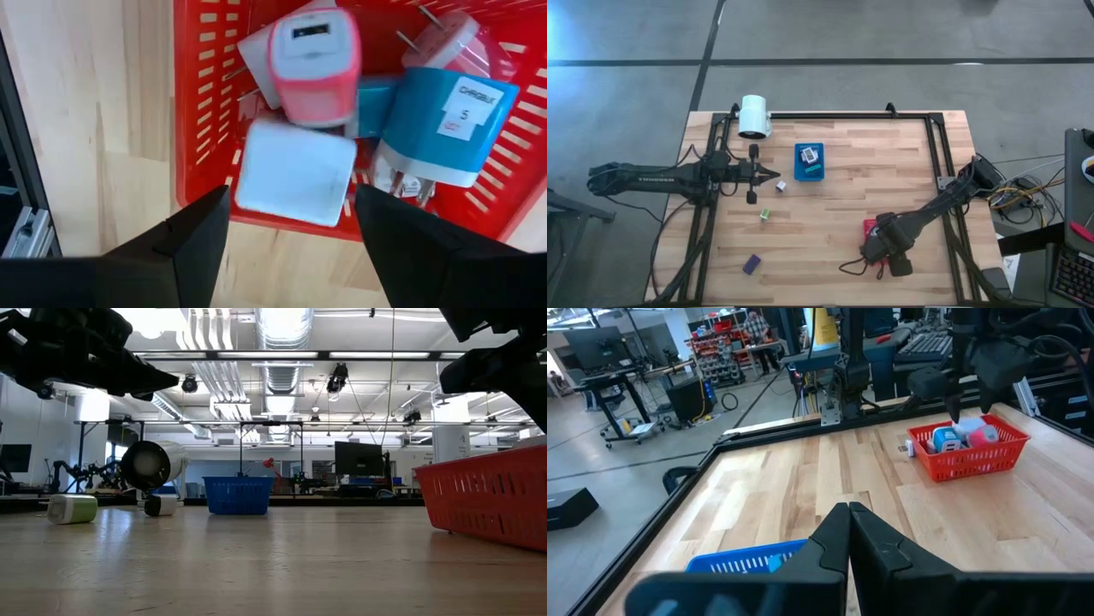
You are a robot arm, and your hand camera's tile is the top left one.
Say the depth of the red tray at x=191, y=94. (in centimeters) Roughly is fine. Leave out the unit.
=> 12
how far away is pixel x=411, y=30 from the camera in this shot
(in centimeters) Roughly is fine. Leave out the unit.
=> 14
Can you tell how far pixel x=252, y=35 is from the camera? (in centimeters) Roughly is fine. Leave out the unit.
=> 12
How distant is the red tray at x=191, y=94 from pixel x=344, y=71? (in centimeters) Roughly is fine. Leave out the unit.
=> 6
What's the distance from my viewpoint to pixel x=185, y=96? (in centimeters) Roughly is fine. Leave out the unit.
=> 11
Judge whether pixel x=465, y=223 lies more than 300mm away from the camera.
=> No.
